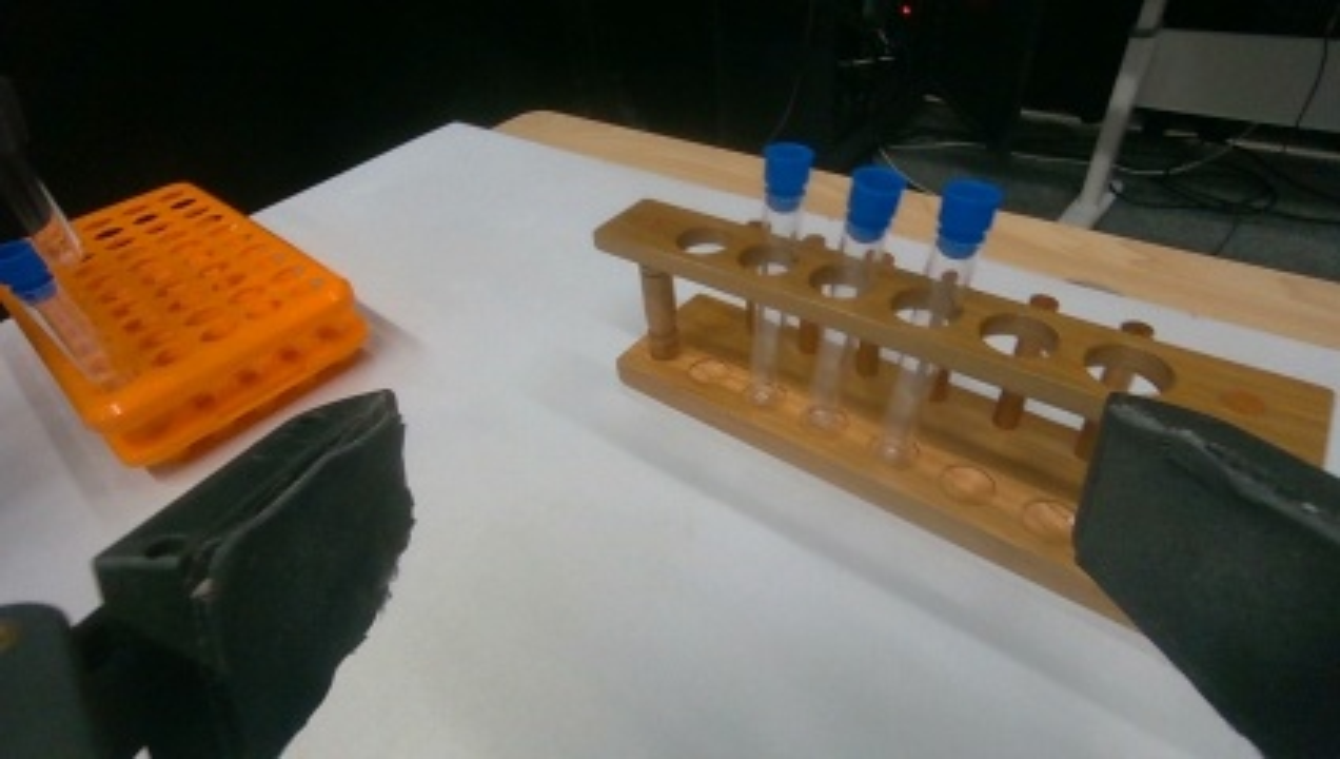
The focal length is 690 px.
[request] Test: the blue cap at (968,200) width greater than 30 mm?
[reply] No
